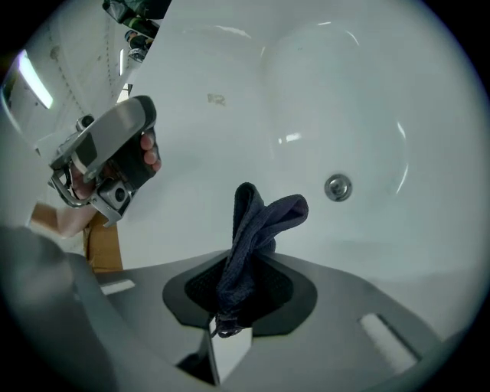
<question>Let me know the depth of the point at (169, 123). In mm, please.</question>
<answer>223 millimeters</answer>
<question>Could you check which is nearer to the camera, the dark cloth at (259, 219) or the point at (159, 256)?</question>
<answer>The dark cloth at (259, 219)</answer>
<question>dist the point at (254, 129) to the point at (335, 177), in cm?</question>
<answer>26.6 centimeters</answer>
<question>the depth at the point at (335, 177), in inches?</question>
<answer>9.5 inches</answer>
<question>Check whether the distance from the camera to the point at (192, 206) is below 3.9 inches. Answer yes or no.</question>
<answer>No</answer>
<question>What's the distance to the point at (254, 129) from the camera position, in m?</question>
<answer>0.330 meters</answer>
